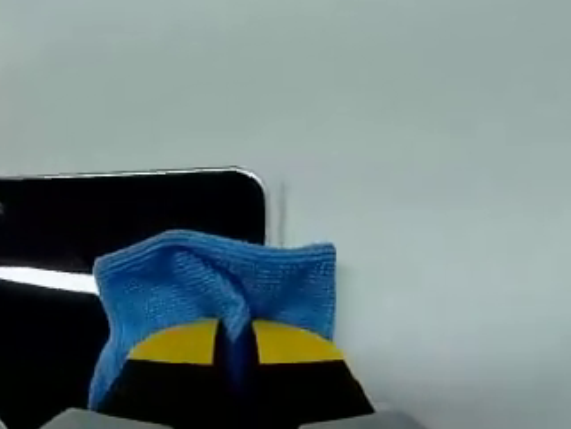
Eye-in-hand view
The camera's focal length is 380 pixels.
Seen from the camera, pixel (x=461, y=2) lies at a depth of 19 centimetres.
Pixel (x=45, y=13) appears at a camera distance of 25 centimetres.
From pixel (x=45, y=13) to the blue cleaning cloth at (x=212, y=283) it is 31 centimetres.
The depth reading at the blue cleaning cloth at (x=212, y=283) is 11 centimetres.
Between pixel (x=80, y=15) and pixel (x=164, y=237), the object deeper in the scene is pixel (x=80, y=15).
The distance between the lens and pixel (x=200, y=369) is 8 centimetres.
